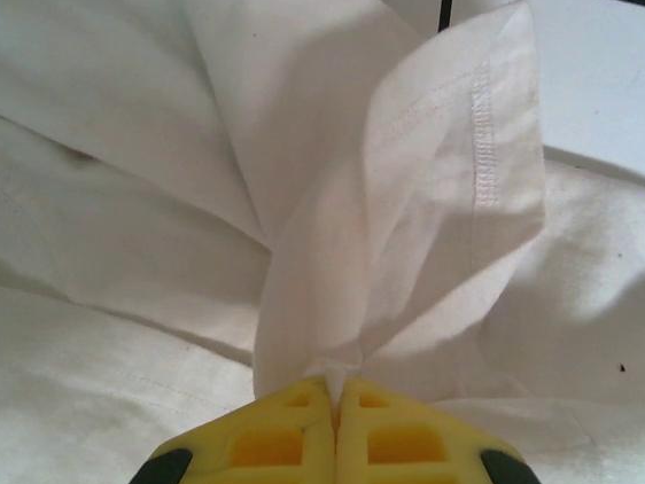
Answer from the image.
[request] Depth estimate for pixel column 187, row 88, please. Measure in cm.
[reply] Approximately 14.6 cm.
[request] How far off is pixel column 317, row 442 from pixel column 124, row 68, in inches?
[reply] Roughly 5.1 in in a straight line.
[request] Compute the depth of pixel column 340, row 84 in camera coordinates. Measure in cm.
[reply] Around 14.6 cm.
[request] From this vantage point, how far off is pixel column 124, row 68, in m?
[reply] It's 0.144 m away.
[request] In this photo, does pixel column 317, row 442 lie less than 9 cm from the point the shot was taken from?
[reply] yep
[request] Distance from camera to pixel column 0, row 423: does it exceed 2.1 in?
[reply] yep
